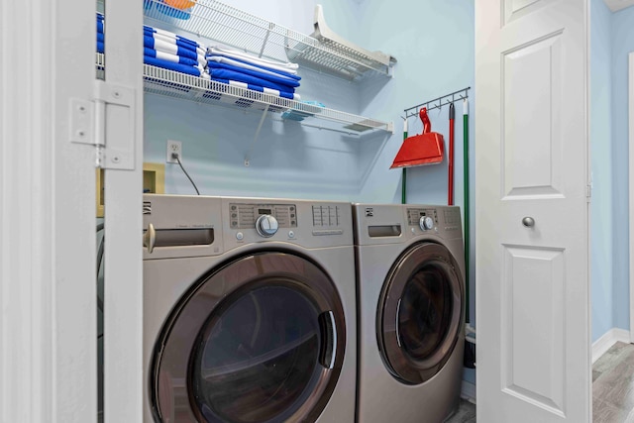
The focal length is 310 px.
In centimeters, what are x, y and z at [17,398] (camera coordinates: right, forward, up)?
(-46, 47, -29)

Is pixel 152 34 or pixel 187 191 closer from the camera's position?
pixel 152 34

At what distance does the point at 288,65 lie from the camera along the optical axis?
163 centimetres

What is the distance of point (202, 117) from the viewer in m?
1.67

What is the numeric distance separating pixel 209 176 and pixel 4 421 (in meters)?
1.30

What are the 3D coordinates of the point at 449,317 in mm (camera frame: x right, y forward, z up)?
(591, 1385, -474)

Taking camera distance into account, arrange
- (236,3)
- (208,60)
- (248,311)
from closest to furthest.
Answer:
(248,311)
(208,60)
(236,3)

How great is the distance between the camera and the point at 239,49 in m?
1.77

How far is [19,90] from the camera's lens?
1.54 feet

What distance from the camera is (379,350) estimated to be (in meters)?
1.11

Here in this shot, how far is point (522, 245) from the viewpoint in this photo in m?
1.22

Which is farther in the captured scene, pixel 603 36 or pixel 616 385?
pixel 603 36

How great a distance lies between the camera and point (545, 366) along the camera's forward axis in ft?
3.79

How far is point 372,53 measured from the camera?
6.34 ft

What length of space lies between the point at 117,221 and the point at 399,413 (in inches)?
47.3

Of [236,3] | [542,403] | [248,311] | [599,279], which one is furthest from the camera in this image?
[599,279]

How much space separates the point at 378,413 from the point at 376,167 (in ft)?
4.88

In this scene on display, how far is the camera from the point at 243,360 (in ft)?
2.77

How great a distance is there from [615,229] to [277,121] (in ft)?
8.75

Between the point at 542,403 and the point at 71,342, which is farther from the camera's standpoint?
the point at 542,403

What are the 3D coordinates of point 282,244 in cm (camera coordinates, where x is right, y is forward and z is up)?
(-10, 90, -10)

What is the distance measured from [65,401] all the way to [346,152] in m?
1.99

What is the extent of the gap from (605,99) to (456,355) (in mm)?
2298
